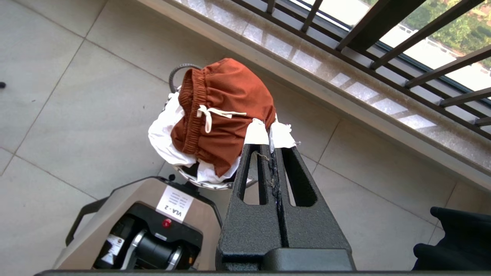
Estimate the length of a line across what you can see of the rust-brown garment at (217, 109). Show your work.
True size ≈ 31.6 cm
Endpoints: (179, 150), (253, 73)
Size in the image = √((253 - 179)² + (150 - 73)²) = 107 px
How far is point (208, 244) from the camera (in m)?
0.866
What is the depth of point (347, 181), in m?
1.143
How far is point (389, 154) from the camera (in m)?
1.154
